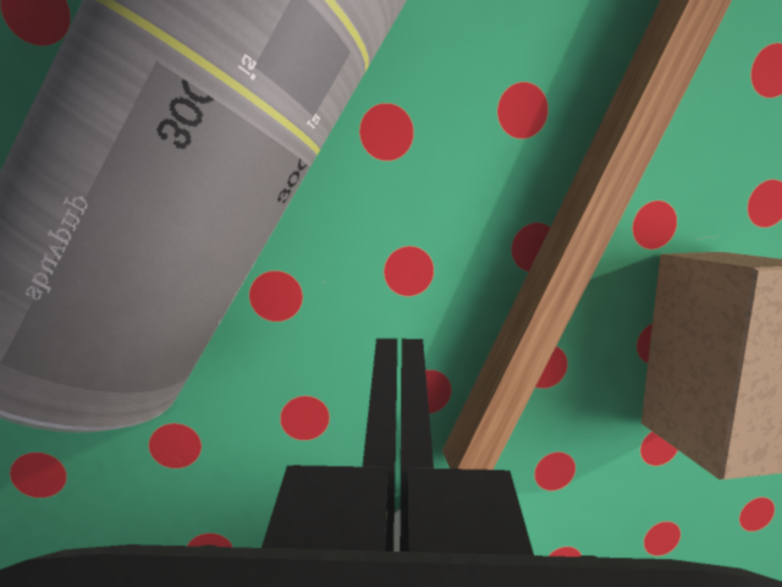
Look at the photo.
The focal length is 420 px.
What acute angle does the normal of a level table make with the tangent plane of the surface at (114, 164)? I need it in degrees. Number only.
87
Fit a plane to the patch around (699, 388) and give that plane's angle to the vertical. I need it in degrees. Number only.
0
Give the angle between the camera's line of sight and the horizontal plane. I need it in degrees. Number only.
76
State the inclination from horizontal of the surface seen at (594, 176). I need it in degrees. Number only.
89
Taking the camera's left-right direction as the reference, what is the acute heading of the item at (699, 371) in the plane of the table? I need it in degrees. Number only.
89
